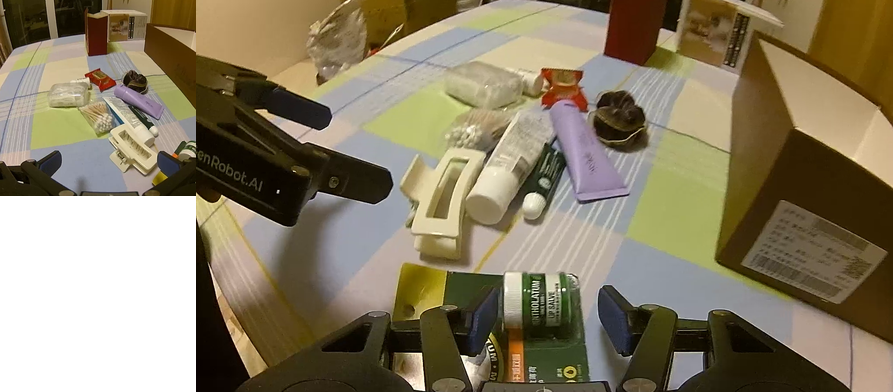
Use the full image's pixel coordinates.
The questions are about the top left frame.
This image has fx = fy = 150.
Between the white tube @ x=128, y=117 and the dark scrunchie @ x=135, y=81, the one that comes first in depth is the white tube.
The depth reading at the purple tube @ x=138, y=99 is 0.298 meters.
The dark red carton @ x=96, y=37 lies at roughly 0.435 meters from the camera.
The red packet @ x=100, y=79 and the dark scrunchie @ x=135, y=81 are 0.084 meters apart.
